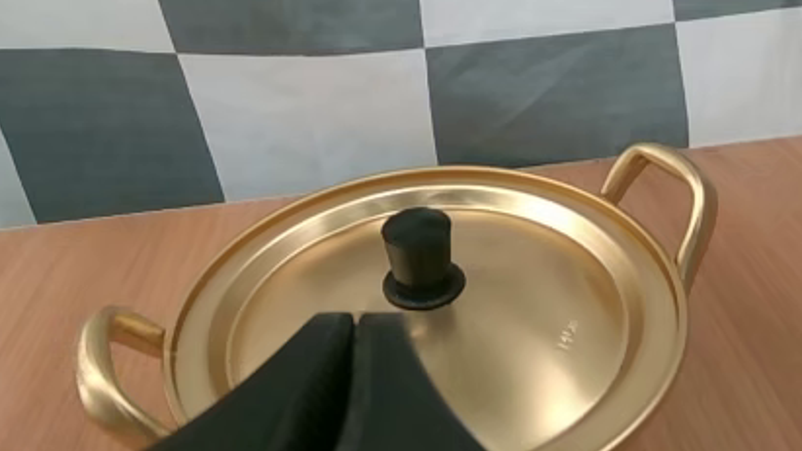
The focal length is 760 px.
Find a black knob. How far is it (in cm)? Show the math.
Location: (422, 258)
Edges: (421, 207), (425, 309)
Span in pixels = √((425 - 421)² + (309 - 207)²) = 102 px
True span ≈ 3.2 cm
Distance from the camera = focal length · true span / span in pixels = 760 · 3.2 / 102 = 23.8 cm
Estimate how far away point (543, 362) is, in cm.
22.3
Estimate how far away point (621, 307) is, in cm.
24.9
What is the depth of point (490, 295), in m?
0.25
